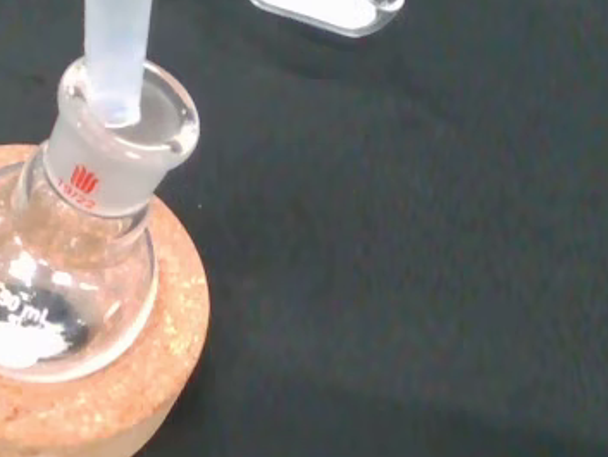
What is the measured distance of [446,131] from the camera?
1.151 feet

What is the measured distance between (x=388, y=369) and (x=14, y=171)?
123mm

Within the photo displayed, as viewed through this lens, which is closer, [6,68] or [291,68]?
[6,68]

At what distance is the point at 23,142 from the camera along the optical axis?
288 mm

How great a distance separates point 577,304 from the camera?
328 mm

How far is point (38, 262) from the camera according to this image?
21.1 centimetres

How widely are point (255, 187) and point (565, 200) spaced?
4.29 inches

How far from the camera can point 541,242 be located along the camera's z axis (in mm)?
338

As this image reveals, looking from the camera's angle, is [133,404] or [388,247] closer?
[133,404]

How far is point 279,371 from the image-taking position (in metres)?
0.277

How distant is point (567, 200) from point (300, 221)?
9.9 cm

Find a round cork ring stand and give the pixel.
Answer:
(37, 428)

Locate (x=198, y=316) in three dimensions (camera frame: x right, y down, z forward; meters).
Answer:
(-0.024, 0.020, 0.242)

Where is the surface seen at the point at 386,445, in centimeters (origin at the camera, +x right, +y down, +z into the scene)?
(2.2, 5.7, 27.6)

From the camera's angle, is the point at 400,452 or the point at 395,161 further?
the point at 395,161

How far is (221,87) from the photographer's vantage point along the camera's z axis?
0.326m

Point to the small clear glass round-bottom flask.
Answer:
[54, 273]

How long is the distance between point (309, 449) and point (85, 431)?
0.071m

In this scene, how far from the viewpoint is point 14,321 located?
0.701 ft
